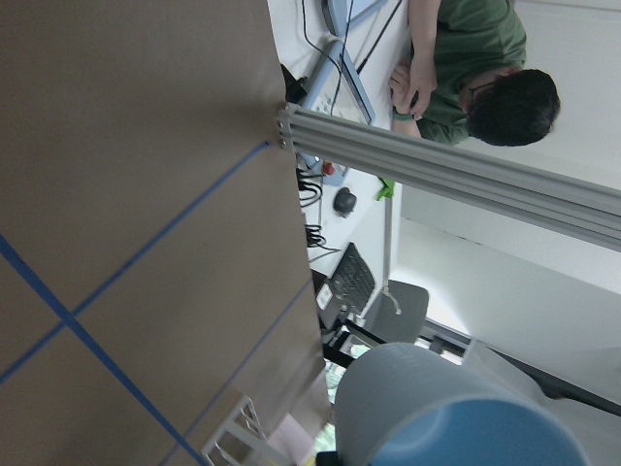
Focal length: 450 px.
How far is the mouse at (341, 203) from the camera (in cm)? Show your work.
Actual size ≈ 6.3 cm
Edge pixels: (335, 210), (352, 193)
Size in the image = √((352 − 335)² + (210 − 193)²) = 24 px
Depth = focal length × actual size ÷ size in the image = 450 × 6.3 ÷ 24 = 118.1 cm
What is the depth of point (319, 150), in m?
0.642
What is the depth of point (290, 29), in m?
0.773
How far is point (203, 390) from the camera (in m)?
0.753
